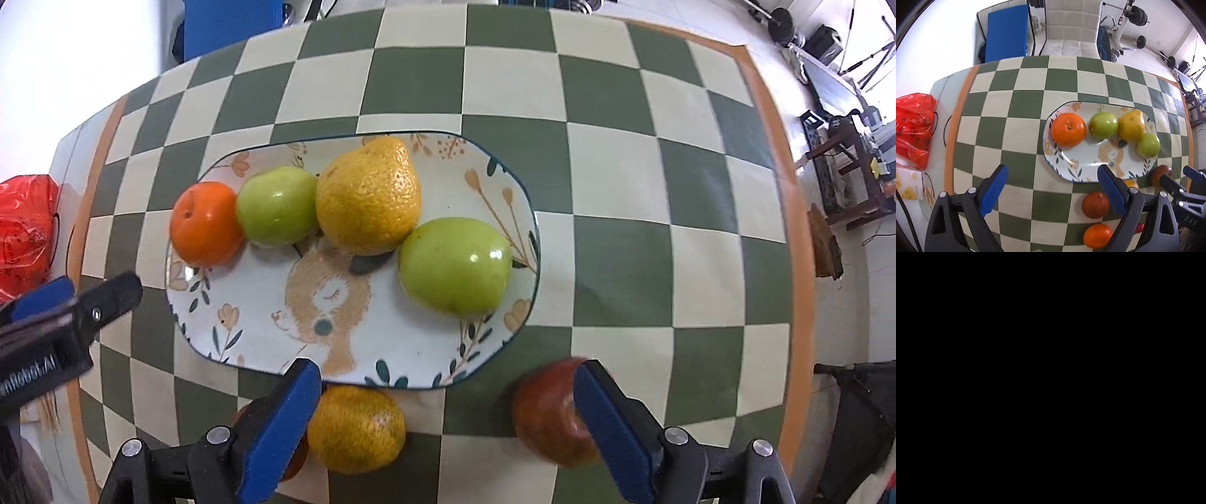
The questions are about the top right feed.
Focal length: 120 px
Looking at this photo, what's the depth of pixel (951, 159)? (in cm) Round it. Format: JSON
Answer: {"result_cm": 24}
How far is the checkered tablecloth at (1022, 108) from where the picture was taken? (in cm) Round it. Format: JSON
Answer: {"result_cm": 26}
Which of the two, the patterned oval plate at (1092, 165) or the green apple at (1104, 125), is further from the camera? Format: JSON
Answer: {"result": "patterned oval plate"}
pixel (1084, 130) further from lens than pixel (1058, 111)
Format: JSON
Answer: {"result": false}
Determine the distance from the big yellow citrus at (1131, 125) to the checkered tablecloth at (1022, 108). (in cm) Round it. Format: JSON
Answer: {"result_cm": 23}
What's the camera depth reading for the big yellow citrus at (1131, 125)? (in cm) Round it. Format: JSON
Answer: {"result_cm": 18}
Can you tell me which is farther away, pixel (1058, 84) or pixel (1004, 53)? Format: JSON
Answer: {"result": "pixel (1004, 53)"}
